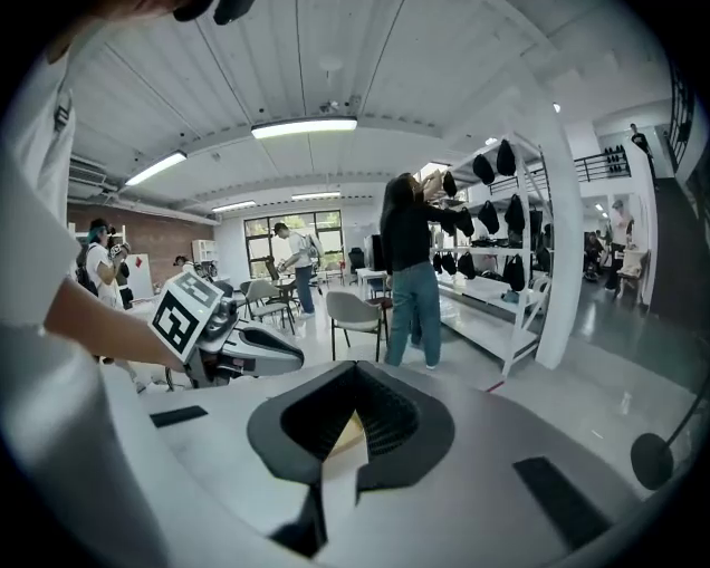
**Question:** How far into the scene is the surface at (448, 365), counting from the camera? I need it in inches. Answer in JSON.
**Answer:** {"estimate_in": 55.1}

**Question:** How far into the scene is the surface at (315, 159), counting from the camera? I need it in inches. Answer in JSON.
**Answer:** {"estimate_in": 113.4}

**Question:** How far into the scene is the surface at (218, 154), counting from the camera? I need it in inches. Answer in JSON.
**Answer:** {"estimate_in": 77.3}

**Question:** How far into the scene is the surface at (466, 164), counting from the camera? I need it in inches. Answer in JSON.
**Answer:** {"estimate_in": 49.7}

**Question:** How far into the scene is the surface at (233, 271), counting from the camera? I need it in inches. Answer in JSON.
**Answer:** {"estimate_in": 206.2}

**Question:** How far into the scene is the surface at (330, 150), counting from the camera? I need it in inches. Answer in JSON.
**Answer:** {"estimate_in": 102.8}

